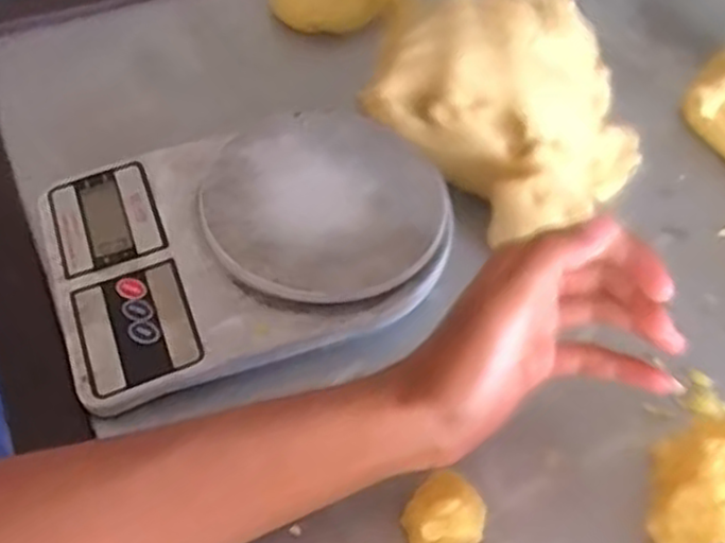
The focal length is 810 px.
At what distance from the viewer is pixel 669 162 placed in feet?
1.764

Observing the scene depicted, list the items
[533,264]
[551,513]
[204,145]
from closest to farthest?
1. [533,264]
2. [551,513]
3. [204,145]

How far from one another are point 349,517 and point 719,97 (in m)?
0.367

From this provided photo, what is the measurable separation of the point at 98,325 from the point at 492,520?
21.9cm

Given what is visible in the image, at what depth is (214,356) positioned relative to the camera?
0.401m

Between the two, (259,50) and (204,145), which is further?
(259,50)

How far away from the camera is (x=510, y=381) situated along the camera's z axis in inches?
14.76

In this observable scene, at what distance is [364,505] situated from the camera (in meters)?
0.383

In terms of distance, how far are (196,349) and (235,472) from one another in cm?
10.3

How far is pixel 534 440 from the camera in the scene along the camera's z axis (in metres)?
0.414

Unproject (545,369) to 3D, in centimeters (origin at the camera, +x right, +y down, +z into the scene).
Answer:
(8.7, 4.7, 38.5)

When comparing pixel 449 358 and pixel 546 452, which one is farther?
pixel 546 452

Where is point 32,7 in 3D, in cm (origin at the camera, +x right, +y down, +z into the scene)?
(-24.0, -19.2, 58.8)

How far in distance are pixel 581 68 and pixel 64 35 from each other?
36.0 centimetres

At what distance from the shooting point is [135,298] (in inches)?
16.71

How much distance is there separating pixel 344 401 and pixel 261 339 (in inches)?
3.77

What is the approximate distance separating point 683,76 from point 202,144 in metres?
0.347

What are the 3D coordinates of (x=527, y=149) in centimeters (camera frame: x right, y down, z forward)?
(9.7, -7.2, 47.6)

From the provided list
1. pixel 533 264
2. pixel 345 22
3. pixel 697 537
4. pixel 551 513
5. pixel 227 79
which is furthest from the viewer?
pixel 345 22

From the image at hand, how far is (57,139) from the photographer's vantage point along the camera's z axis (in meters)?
0.507

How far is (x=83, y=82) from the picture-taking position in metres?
0.536

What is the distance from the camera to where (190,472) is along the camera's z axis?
0.313 metres

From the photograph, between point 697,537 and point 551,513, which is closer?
point 697,537
